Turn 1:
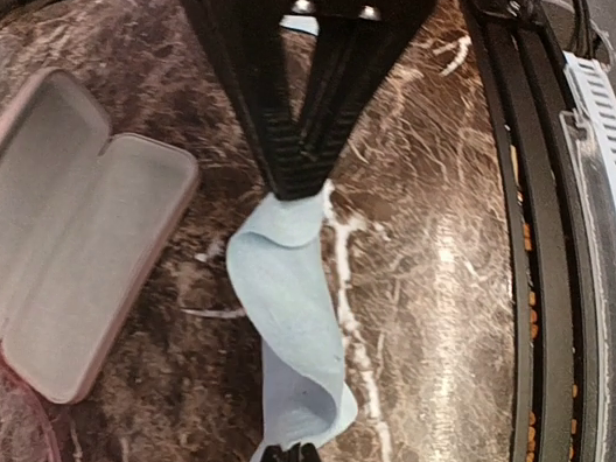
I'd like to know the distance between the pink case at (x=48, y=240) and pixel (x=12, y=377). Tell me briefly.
Estimated: 9 cm.

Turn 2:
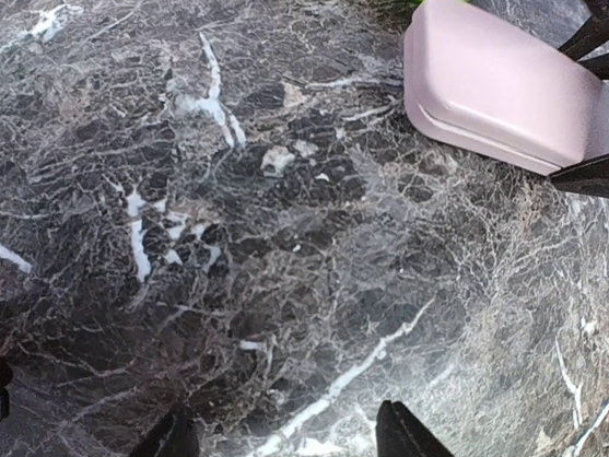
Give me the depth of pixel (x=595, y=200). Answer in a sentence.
I'd say 22 cm.

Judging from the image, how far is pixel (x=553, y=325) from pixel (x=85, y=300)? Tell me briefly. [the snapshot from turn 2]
Just about 25 cm.

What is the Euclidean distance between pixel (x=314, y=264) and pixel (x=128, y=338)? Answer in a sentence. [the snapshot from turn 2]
I get 9 cm.

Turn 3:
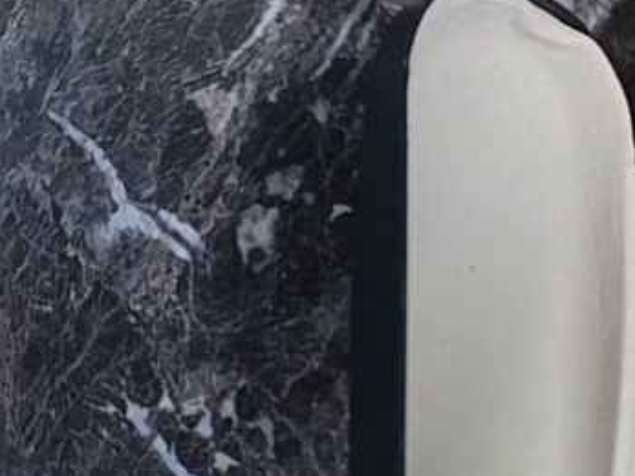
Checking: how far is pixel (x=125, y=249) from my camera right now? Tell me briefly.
17 cm, roughly.

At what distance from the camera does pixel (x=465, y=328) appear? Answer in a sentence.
That's 10 cm.

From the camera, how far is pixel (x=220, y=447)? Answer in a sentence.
The depth is 17 cm.

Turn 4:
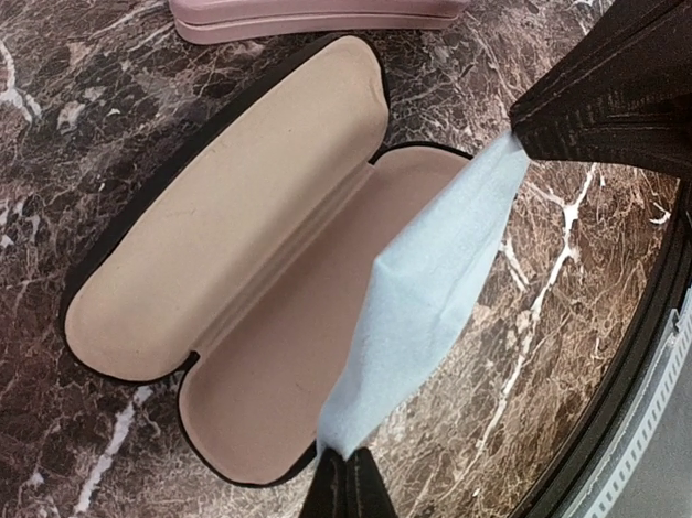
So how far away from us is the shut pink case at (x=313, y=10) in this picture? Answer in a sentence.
I'd say 15 cm.

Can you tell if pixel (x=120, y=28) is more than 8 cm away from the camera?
Yes.

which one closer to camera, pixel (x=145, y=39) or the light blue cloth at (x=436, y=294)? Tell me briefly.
The light blue cloth at (x=436, y=294), it seems.

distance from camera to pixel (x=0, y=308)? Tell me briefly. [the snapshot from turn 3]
Roughly 19 cm.

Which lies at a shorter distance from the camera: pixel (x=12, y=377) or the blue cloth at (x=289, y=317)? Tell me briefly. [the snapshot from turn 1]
Looks like the blue cloth at (x=289, y=317).

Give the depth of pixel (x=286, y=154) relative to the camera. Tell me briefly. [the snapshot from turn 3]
Estimated at 16 cm.

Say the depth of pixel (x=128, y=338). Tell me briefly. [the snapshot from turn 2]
About 14 cm.

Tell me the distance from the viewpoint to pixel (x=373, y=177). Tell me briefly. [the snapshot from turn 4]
Maybe 17 cm.

